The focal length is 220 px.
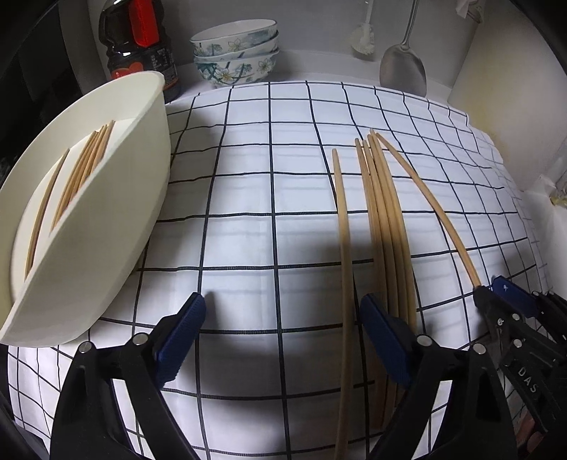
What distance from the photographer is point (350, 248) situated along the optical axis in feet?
0.46

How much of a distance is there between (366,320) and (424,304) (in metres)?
0.06

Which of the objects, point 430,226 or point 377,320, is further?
point 430,226

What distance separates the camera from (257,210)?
0.15 m

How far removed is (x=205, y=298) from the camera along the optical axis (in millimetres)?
121

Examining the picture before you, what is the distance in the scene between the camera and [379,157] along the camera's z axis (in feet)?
0.61

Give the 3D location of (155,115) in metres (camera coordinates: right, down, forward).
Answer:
(-0.076, -0.072, 0.098)

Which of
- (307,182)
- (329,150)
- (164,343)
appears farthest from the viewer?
(329,150)

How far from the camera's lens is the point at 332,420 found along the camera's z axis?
3.45 inches

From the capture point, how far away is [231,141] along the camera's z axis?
190mm

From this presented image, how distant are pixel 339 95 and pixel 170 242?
247 millimetres

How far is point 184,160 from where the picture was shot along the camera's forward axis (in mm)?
177

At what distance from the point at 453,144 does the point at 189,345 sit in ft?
1.20

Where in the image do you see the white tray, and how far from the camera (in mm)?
(117,219), 85 mm

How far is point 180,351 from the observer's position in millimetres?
76

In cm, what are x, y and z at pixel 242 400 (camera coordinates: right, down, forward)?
(-2.2, 8.9, 9.3)

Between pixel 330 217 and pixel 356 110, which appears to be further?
pixel 356 110

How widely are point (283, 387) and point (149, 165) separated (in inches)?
5.81
